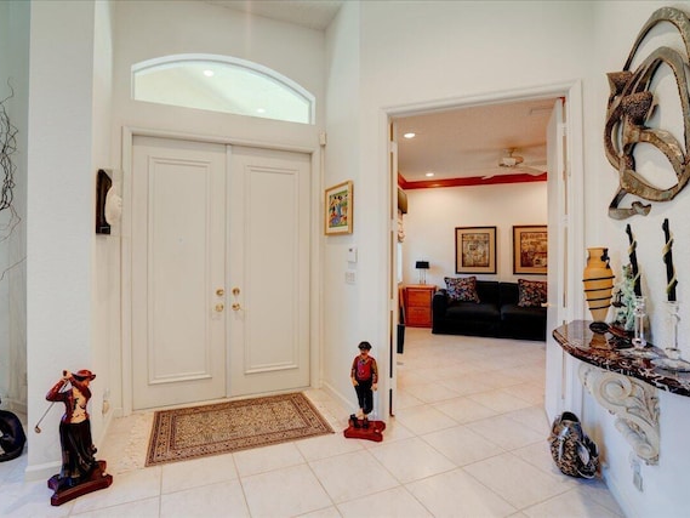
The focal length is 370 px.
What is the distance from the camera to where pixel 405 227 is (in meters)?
7.34

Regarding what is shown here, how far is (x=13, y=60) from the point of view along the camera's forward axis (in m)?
2.72

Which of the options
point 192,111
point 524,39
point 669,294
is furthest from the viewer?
point 192,111

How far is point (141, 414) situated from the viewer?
9.23 ft

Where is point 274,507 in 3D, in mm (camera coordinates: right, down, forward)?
(-355, 1243, 1836)

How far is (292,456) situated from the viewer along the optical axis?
230cm

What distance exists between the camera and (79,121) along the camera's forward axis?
2038 mm

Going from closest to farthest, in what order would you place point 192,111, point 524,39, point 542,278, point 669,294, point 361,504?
point 669,294
point 361,504
point 524,39
point 192,111
point 542,278

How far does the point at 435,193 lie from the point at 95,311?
619 cm

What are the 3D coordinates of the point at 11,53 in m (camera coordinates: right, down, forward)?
(-2.56, -1.57, 2.72)

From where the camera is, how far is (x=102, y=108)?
7.74 feet

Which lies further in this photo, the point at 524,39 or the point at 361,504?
the point at 524,39

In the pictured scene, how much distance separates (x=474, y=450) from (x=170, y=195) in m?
2.91

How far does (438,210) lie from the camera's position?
23.5 ft

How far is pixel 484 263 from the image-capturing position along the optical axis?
22.5 feet

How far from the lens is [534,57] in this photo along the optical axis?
242cm

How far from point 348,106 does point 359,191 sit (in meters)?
0.73

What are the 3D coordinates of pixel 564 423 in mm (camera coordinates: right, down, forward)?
(1277, 963, 2224)

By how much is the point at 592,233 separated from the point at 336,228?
5.76ft

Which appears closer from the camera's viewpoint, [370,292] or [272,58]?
[370,292]

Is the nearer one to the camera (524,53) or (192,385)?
(524,53)

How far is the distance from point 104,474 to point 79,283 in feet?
3.51

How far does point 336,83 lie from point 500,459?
307 cm
